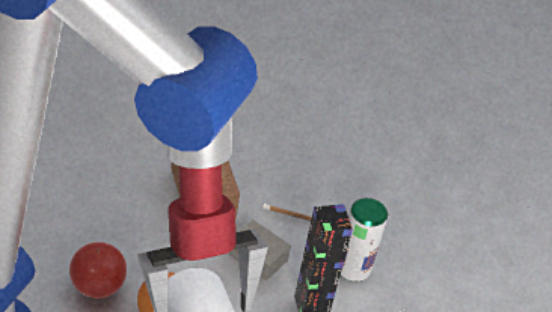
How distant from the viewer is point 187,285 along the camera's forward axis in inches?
45.36

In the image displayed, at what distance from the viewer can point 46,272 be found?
58.40 inches

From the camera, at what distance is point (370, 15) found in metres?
1.991

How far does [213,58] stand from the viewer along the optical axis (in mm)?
985

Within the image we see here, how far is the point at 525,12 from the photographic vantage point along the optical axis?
6.765ft

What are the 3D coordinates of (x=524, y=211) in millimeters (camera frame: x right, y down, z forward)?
(402, 90, 1680)

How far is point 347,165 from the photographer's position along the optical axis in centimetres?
170.5

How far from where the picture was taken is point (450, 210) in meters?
1.662

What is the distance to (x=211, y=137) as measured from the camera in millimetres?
977

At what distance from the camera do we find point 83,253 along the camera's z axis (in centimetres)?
142.8

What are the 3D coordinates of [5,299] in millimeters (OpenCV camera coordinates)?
(-327, 174, 1277)
